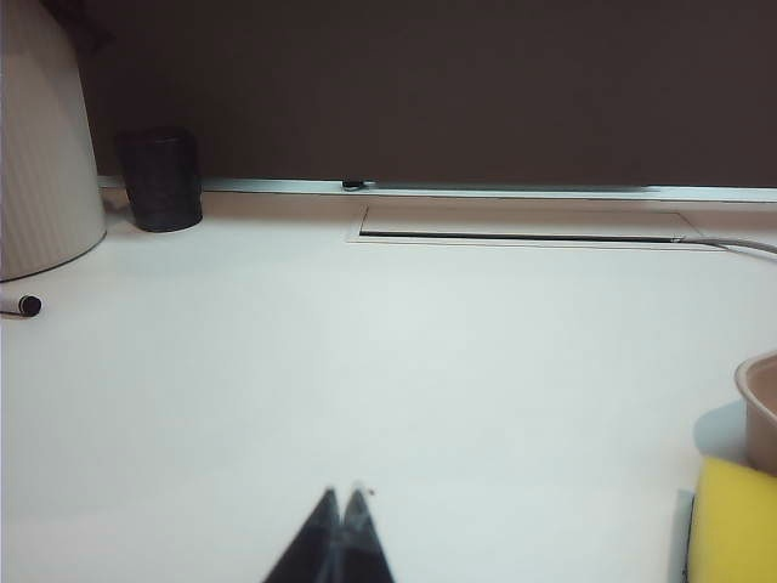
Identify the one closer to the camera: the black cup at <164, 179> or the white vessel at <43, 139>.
Pretty sure it's the white vessel.
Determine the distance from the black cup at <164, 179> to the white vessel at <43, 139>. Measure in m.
0.119 m
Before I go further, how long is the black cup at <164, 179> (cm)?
It's 10.9 cm long.
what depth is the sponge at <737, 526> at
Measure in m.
Its depth is about 0.242 m.
